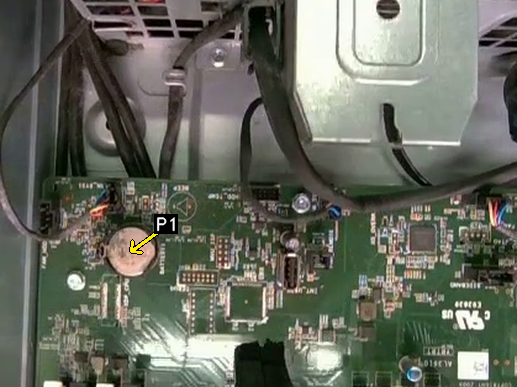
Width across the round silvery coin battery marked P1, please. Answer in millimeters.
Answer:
21 millimeters
